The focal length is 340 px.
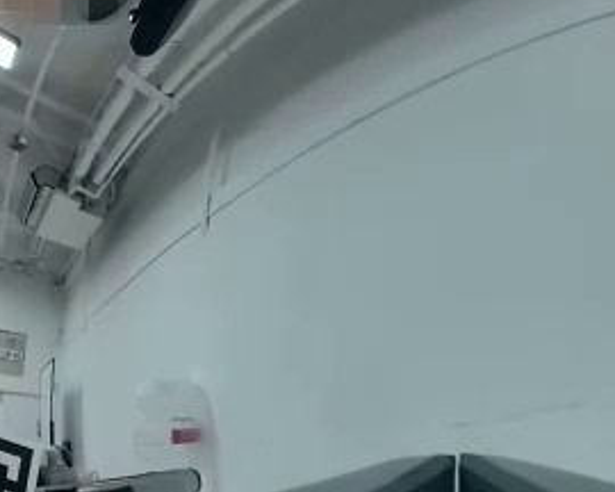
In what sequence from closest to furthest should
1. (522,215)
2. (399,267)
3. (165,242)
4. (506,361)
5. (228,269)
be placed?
(506,361) < (522,215) < (399,267) < (228,269) < (165,242)

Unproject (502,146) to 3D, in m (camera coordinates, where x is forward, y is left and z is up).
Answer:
(0.707, -0.433, 0.249)

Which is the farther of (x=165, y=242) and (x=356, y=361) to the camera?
(x=165, y=242)

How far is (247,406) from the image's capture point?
1089mm

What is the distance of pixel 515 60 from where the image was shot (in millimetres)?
750

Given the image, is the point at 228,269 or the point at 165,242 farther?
the point at 165,242

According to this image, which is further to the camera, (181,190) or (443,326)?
(181,190)

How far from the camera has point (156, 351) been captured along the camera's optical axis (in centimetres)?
167.3

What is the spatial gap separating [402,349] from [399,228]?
0.301 metres

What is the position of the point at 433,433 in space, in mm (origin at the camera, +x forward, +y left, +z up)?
(629, -241, -400)

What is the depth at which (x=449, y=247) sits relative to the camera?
731mm

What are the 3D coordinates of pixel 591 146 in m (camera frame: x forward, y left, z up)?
(0.550, -0.569, 0.238)

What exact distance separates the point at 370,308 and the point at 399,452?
1.149 feet

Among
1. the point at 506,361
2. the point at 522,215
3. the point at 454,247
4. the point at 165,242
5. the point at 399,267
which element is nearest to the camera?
the point at 506,361

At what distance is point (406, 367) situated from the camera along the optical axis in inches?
28.46

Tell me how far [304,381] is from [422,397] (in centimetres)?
36.8

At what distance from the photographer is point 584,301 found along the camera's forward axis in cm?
48.3

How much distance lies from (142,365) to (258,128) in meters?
1.263

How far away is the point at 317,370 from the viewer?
35.83 inches

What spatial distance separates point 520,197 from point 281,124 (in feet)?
3.569

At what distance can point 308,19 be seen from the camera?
1.675 m

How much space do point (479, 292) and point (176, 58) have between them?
152.1cm

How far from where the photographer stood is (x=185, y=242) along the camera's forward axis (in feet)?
5.588
